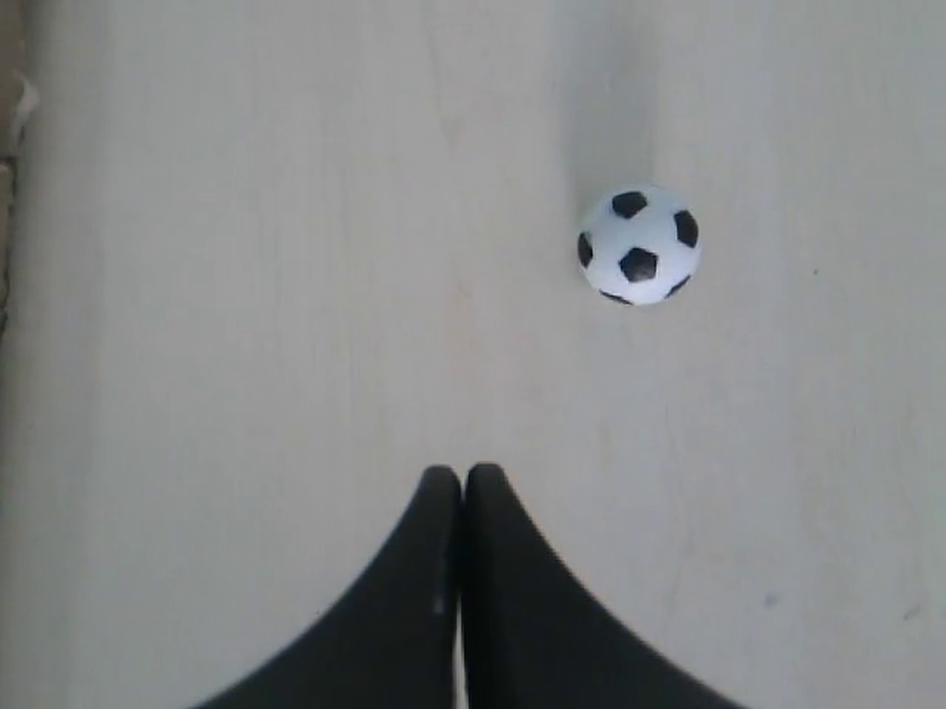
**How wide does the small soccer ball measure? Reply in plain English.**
3.4cm

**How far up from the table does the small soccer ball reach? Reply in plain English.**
Its top is 3.4cm up.

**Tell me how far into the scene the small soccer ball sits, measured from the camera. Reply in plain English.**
The depth is 19.9cm.

